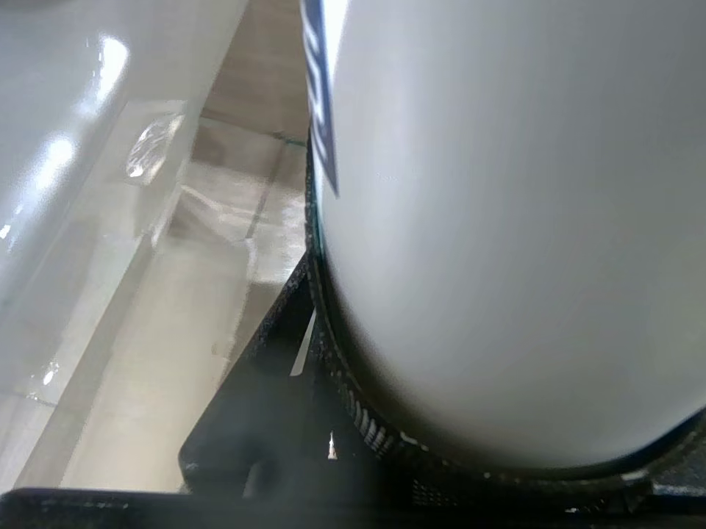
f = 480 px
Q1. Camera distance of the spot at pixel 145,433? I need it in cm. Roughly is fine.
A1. 47

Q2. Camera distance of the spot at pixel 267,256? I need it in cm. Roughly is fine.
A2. 58

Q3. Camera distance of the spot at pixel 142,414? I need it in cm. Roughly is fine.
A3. 47

